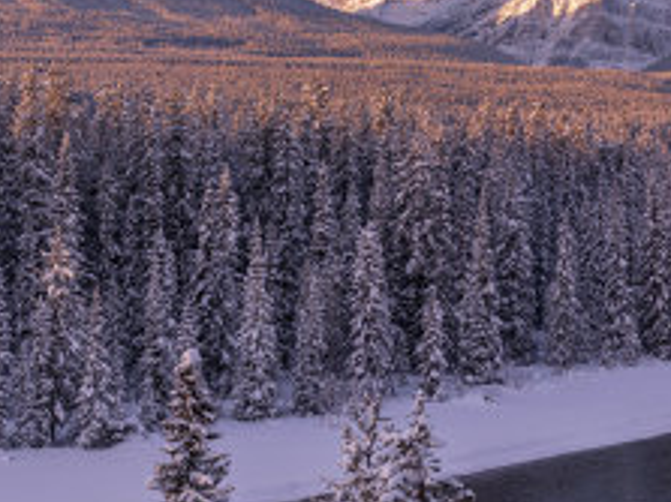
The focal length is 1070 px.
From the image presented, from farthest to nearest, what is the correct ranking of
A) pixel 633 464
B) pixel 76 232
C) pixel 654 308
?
pixel 654 308
pixel 76 232
pixel 633 464

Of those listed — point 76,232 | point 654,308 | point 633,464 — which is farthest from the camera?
point 654,308

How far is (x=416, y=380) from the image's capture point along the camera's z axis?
6609 centimetres

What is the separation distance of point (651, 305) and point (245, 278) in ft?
95.5

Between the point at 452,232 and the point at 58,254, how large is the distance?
25284mm

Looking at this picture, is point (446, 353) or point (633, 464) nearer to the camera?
point (633, 464)

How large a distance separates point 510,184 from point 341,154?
1349cm

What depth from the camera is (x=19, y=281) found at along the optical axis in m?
62.8

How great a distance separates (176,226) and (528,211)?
24408 millimetres

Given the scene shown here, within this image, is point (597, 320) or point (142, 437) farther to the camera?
point (597, 320)

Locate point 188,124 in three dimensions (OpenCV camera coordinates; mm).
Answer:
(-9269, -8217, 73332)

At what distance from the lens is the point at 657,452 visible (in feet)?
178

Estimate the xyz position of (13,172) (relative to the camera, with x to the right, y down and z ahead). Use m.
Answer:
(-17.97, -4.40, 65.93)

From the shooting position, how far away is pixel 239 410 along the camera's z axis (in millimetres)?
58663

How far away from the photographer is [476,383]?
2592 inches

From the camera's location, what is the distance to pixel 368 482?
1217 cm

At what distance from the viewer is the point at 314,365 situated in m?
60.2

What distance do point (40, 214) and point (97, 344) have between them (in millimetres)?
13022

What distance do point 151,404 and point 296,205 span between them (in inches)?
761

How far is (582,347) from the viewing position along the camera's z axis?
7113cm

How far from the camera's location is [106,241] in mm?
66896

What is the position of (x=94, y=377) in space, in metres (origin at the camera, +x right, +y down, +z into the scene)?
(-11.20, 6.12, 54.01)

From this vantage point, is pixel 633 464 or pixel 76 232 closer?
pixel 633 464
